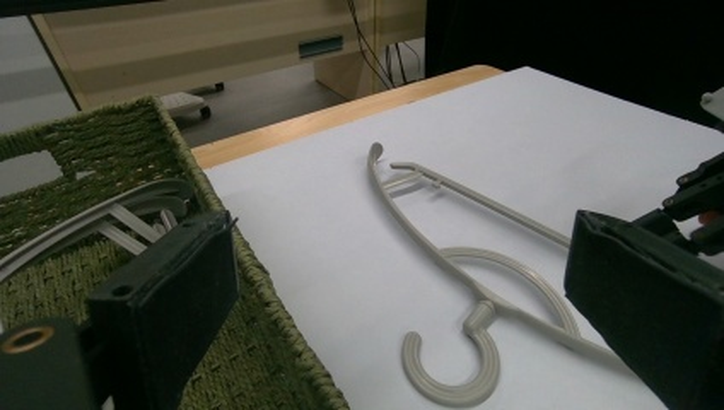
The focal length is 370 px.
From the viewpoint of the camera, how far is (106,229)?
293 millimetres

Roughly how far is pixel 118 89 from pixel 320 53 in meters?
0.78

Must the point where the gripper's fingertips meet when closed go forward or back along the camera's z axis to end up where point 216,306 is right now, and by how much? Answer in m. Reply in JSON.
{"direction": "back", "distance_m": 0.029}

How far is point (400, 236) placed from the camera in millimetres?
345

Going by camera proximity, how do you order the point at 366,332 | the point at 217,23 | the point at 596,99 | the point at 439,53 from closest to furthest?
the point at 366,332 < the point at 596,99 < the point at 217,23 < the point at 439,53

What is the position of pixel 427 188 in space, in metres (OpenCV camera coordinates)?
(0.070, -0.017, 0.403)

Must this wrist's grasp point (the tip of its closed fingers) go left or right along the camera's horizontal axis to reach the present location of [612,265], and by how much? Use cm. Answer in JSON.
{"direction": "right", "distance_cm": 4.3}

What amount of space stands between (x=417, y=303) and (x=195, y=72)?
1.36 meters

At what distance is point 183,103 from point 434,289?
1780 mm

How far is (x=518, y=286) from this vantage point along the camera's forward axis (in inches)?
11.82

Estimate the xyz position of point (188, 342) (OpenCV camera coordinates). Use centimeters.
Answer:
(-3.5, 2.7, 7.3)

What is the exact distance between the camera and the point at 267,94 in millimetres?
2043

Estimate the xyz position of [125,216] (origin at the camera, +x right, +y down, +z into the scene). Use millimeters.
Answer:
(-192, 9, 297)

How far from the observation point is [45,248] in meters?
0.26

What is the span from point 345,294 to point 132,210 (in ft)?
0.65

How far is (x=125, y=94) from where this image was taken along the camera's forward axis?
1241 mm

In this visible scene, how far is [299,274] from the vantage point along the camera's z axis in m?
0.31

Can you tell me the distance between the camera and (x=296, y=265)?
1.044ft

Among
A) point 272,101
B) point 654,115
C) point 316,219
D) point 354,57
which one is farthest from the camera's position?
point 272,101

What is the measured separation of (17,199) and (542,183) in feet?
1.59

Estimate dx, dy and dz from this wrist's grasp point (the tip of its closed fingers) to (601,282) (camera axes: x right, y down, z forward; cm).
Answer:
(4.3, 1.0, -3.3)

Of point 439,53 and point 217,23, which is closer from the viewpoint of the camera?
point 217,23

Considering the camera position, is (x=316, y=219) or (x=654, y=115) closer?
(x=316, y=219)

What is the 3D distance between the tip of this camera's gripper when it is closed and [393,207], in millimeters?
255

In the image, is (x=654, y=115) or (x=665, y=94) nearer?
(x=654, y=115)

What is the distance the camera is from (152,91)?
1.29 metres

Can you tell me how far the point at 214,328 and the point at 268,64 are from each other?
1568 mm
